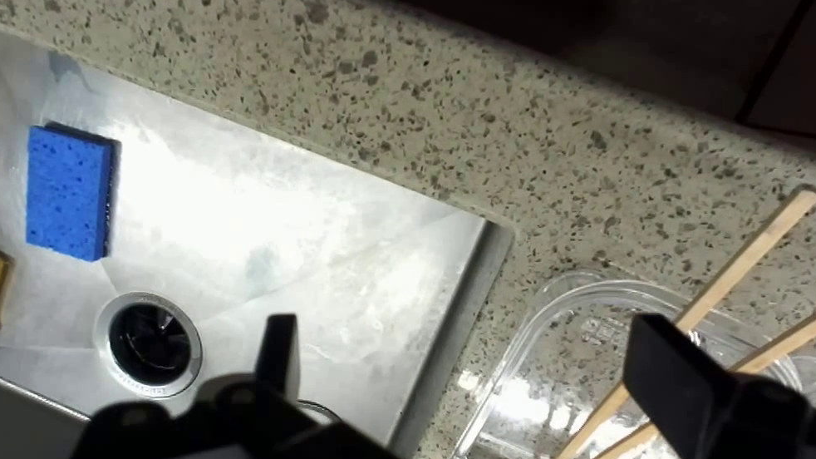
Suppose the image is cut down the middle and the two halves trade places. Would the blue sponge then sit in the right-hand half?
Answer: Yes.
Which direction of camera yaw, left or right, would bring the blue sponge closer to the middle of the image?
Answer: Left.
